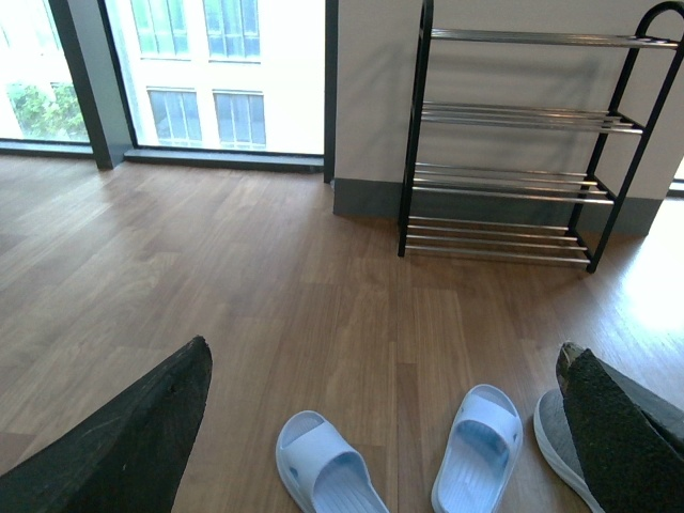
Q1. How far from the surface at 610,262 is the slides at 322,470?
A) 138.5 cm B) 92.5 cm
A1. B)

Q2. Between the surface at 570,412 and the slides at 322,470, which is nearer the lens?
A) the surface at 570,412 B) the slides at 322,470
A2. A)

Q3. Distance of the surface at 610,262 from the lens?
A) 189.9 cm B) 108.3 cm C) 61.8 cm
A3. B)

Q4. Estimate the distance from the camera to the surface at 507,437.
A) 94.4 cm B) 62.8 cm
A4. B)

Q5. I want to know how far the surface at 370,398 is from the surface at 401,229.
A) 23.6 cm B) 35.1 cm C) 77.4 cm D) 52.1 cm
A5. D)

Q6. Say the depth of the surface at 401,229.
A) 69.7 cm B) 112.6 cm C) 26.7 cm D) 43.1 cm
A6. B)

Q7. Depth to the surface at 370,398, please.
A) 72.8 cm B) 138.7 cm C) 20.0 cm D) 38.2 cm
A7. A)

